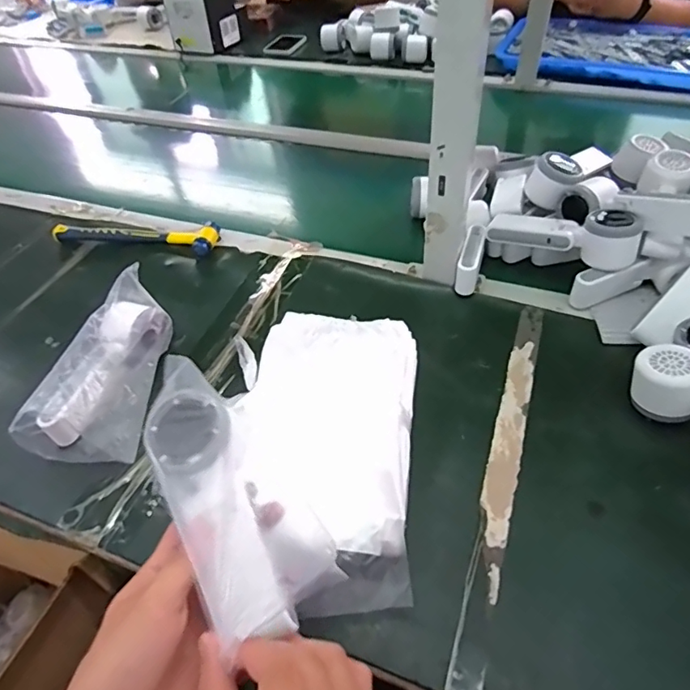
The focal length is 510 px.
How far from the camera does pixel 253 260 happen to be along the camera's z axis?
0.69m

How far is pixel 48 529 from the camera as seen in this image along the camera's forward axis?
0.45 meters

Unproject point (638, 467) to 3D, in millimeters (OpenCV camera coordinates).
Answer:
(263, 109, 456)

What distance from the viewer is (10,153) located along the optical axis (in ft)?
4.42

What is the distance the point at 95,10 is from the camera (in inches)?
57.55

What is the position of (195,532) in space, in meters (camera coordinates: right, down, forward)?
(-0.090, 0.113, 0.312)

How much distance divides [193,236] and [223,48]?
85.1 centimetres

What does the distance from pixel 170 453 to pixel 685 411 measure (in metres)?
0.44

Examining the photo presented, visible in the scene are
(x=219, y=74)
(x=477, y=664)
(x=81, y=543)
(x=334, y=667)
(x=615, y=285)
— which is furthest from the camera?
(x=219, y=74)

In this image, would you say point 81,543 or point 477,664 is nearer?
point 477,664

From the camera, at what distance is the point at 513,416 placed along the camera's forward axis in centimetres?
49.8

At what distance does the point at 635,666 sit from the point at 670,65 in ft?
3.69

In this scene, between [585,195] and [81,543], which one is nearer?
[81,543]

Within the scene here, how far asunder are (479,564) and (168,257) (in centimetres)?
54.0

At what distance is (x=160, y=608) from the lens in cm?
28.7

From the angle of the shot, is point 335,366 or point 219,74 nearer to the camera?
point 335,366

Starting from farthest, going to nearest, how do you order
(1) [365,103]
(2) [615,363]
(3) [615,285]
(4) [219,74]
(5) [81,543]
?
(1) [365,103]
(4) [219,74]
(3) [615,285]
(2) [615,363]
(5) [81,543]

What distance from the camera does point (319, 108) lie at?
1849mm

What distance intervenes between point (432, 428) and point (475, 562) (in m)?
0.12

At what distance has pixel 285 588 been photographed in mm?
287

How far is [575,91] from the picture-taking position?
1038 mm

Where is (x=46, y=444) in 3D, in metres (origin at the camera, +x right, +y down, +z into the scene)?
(-0.289, 0.095, 0.500)

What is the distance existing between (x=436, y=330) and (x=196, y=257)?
0.35 m
